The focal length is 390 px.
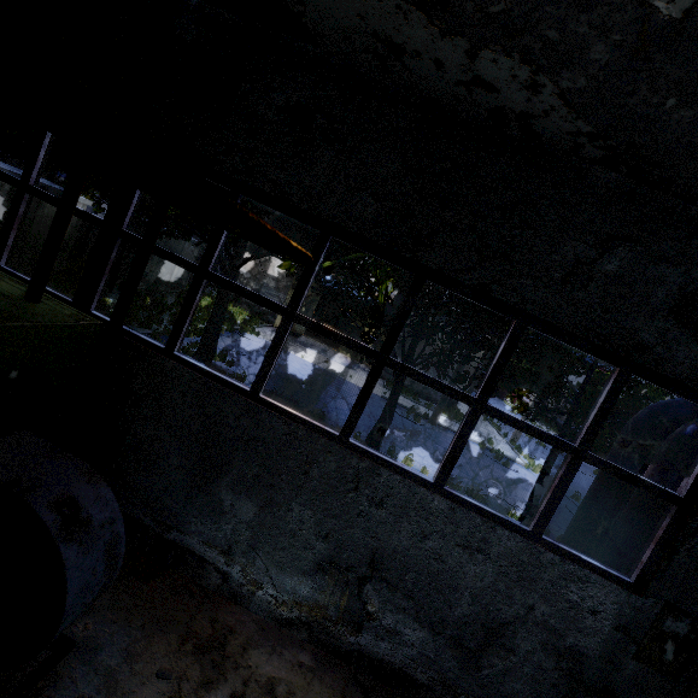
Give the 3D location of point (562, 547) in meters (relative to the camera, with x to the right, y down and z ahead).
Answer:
(2.62, 2.42, 4.73)

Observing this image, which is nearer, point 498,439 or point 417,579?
point 417,579

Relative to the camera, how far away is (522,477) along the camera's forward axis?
61.8 ft

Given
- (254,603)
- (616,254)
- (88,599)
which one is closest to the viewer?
(88,599)

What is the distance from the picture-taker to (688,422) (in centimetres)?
551

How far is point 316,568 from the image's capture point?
16.8ft

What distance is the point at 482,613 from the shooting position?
4888 mm

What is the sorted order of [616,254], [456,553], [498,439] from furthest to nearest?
1. [498,439]
2. [456,553]
3. [616,254]

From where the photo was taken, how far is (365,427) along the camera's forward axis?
1544cm

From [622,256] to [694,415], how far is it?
360cm

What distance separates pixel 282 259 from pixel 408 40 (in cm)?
643

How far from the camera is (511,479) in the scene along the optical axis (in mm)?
17741

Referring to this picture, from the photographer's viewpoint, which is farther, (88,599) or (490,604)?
(490,604)

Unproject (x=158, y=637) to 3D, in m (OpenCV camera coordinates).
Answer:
(-2.14, 3.24, 4.48)

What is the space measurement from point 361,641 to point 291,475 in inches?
92.9

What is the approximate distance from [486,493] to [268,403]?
12031mm

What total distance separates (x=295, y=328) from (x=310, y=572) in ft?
75.2

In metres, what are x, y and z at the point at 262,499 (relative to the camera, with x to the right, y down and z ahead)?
(-1.13, 1.97, 5.14)

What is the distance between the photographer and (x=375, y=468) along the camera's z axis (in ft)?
16.1

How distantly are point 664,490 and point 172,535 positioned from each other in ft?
20.4

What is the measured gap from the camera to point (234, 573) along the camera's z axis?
5280mm

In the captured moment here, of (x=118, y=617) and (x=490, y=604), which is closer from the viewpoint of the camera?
(x=118, y=617)

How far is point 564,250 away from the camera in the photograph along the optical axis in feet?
14.4
